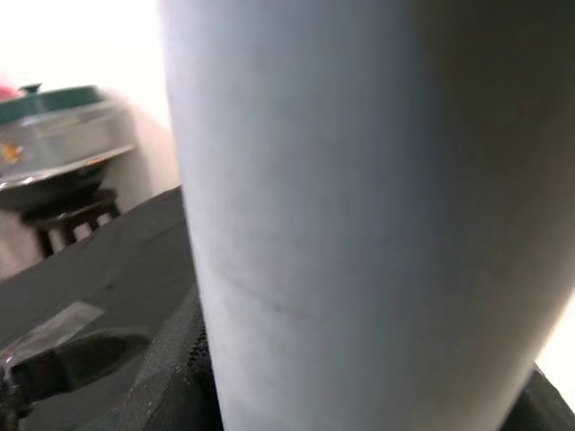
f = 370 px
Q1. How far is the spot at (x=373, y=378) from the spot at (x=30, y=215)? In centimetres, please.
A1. ~108.0 centimetres

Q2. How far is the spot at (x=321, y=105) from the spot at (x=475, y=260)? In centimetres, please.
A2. ~2.8 centimetres

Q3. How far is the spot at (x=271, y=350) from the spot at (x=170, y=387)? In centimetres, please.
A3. ~2.0 centimetres

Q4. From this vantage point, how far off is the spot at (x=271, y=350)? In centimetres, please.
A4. ~5.7 centimetres

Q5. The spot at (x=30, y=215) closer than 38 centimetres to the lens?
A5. No

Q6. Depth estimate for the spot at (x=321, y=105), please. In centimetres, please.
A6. ~4.1 centimetres

